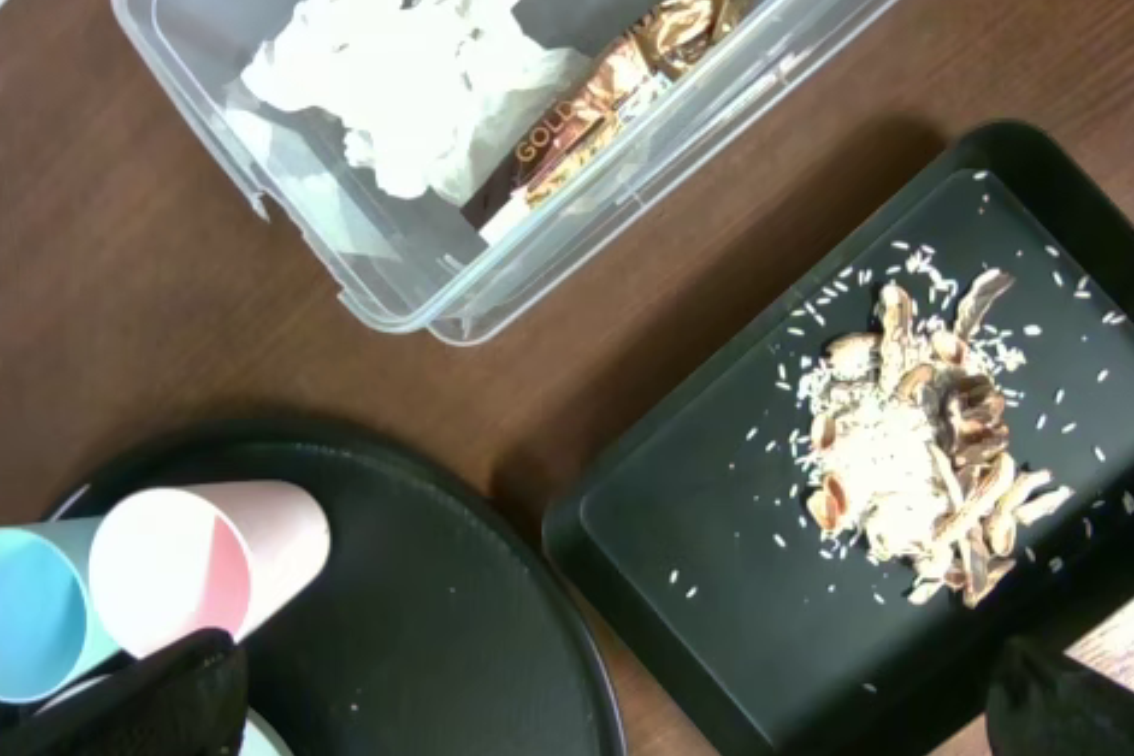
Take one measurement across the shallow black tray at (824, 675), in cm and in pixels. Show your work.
Actual span ≈ 18.9 cm
Edge pixels: (770, 309), (1067, 645)
Apparent span = √((1067 − 770)² + (645 − 309)²) = 448 px
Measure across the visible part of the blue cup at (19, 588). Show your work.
Actual span ≈ 7.4 cm
Edge pixels: (11, 529), (34, 698)
Apparent span = √((34 − 11)² + (698 − 529)²) = 171 px
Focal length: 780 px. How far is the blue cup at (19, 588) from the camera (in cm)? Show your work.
Distance = focal length × actual span ÷ apparent span = 780 × 7.4 ÷ 171 = 33.8 cm
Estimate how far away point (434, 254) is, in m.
0.37
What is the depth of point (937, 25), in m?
0.35
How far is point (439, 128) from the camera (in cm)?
35.2
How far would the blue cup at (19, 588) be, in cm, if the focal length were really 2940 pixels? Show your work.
Distance = focal length × actual span ÷ apparent span = 2940 × 7.4 ÷ 171 = 127.2 cm
